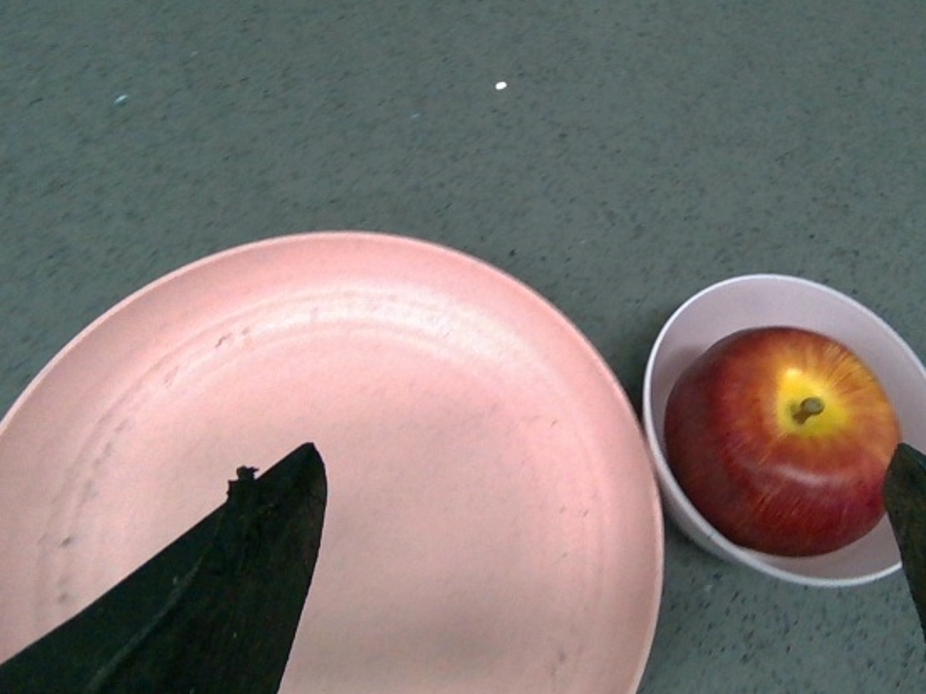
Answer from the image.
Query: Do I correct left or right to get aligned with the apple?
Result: right
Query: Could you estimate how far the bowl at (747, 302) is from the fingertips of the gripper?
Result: 19cm
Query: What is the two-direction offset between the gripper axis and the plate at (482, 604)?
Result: 3cm to the left and 13cm down
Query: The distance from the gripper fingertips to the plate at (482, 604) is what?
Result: 15cm
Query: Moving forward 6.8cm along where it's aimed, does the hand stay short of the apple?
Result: yes
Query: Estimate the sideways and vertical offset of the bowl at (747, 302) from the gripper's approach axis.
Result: 8cm to the right and 5cm down
